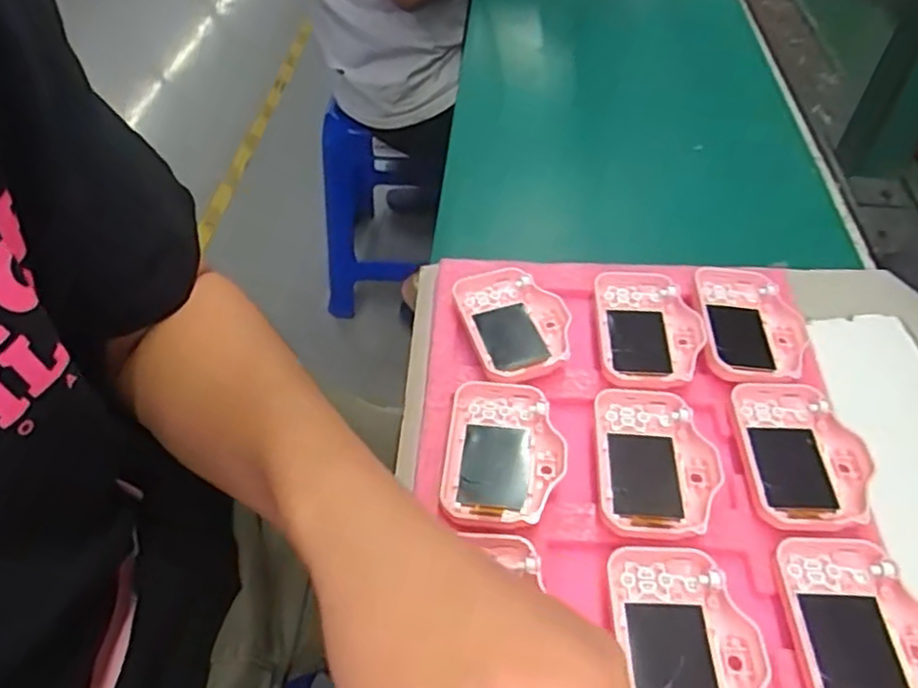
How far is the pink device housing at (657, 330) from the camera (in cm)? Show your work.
Edge pixels: (650, 272), (650, 389)
Real span ≈ 7.1 cm
Span in the image = 389 − 272 = 117 px
Focal length ≈ 660 px
Depth = focal length × real span / span in the image = 660 × 7.1 / 117 = 40.1 cm
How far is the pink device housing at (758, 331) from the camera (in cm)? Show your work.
Edge pixels: (750, 269), (750, 382)
Real span ≈ 6.9 cm
Span in the image = 382 − 269 = 113 px
Depth = focal length × real span / span in the image = 660 × 6.9 / 113 = 40.3 cm
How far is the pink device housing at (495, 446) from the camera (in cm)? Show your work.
Edge pixels: (502, 382), (502, 528)
Real span ≈ 7.8 cm
Span in the image = 528 − 382 = 146 px
Depth = focal length × real span / span in the image = 660 × 7.8 / 146 = 35.3 cm
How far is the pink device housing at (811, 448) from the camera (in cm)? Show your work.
Edge pixels: (802, 384), (802, 531)
Real span ≈ 7.7 cm
Span in the image = 531 − 384 = 147 px
Depth = focal length × real span / span in the image = 660 × 7.7 / 147 = 34.6 cm
